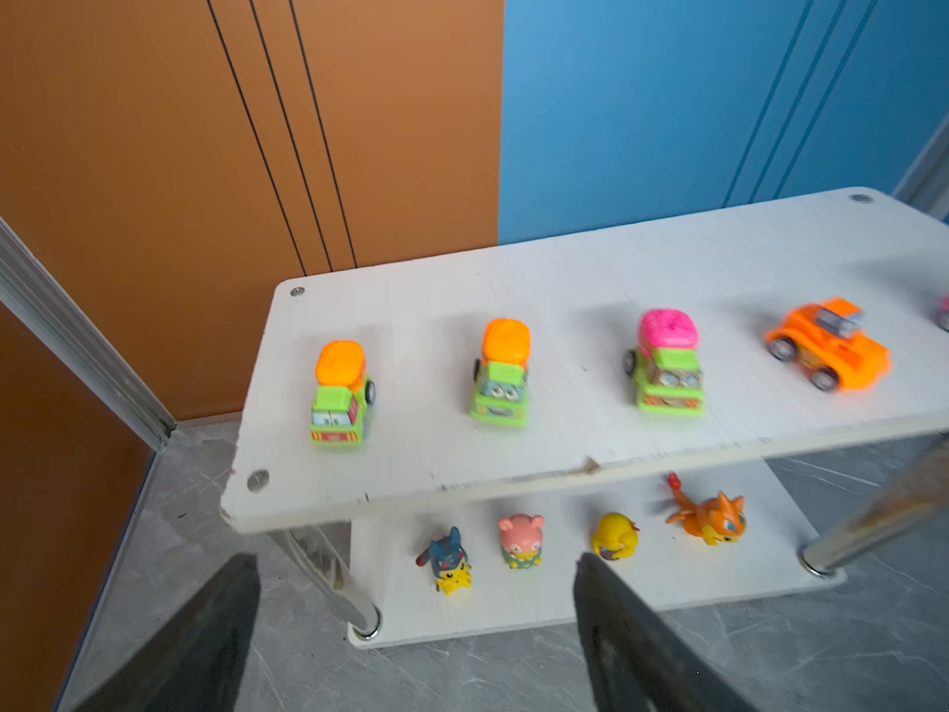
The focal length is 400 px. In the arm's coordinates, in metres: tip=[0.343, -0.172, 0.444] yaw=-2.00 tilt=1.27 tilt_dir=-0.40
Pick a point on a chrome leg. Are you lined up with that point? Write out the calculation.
Chrome leg: at (306, 544)
Spot straight below the gripper: (434, 661)
Gap right in the image ≈ -0.083 m
Gap up in the image ≈ 0.071 m
Image right, in the arm's axes = (cos(yaw), sin(yaw)) = (cos(-2.00), sin(-2.00)) = (-0.416, -0.909)
Image up, in the arm's axes = (-sin(yaw), cos(yaw)) = (0.909, -0.416)
Move = gap right * image right + gap up * image up = -0.083 * (-0.416, -0.909) + 0.071 * (0.909, -0.416) = (0.099, 0.046) m
Target = tip + move = (0.343, -0.172) + (0.099, 0.046) = (0.442, -0.126) m
Distance to move = sqrt(0.099^2 + 0.046^2) = 0.109 m
Lined up (within 0.02 m)? 0.109 >= 0.02, so no
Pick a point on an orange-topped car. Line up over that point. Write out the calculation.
Orange-topped car: at (820, 337)
Spot straight below the gripper: (434, 661)
Gap right in the image ≈ 0.209 m
Gap up in the image ≈ 0.120 m
Image right, in the arm's axes = (cos(yaw), sin(yaw)) = (cos(-2.00), sin(-2.00)) = (-0.416, -0.909)
Image up, in the arm's axes = (-sin(yaw), cos(yaw)) = (0.909, -0.416)
Move = gap right * image right + gap up * image up = 0.209 * (-0.416, -0.909) + 0.120 * (0.909, -0.416) = (0.022, -0.240) m
Target = tip + move = (0.343, -0.172) + (0.022, -0.240) = (0.365, -0.412) m
Distance to move = sqrt(0.022^2 + (-0.240)^2) = 0.241 m
Lined up to begin with (within 0.02 m)? 0.241 >= 0.02, so no
